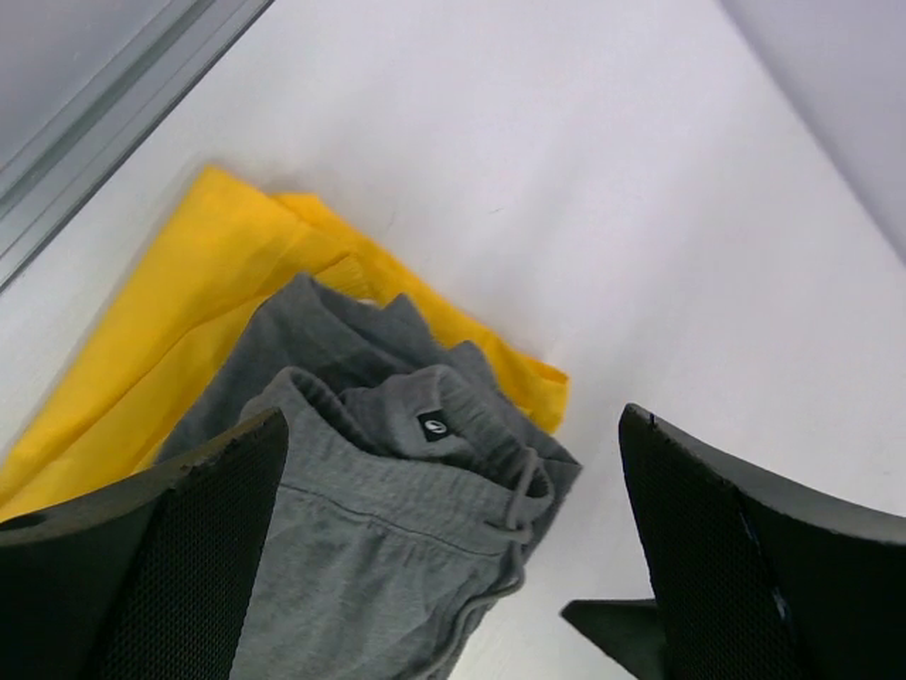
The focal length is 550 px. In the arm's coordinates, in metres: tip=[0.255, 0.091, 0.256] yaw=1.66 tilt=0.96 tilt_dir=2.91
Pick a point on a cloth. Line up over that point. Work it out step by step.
Cloth: pixel (231, 247)
Spot straight below the gripper: (322, 380)
Error right in the picture ≈ -0.047 m
Error up in the picture ≈ 0.083 m
Picture right, in the arm's axes = (cos(yaw), sin(yaw)) = (cos(1.66), sin(1.66)) = (-0.089, 0.996)
Picture up, in the arm's axes = (-sin(yaw), cos(yaw)) = (-0.996, -0.089)
Move = error right × picture right + error up × picture up = -0.047 × (-0.089, 0.996) + 0.083 × (-0.996, -0.089) = (-0.078, -0.054) m
New position = tip + move = (0.255, 0.091) + (-0.078, -0.054) = (0.177, 0.037) m
Length of the move = √((-0.078)² + (-0.054)²) = 0.095 m
Already lined up (within 0.02 m)? 0.095 ≥ 0.02, so no
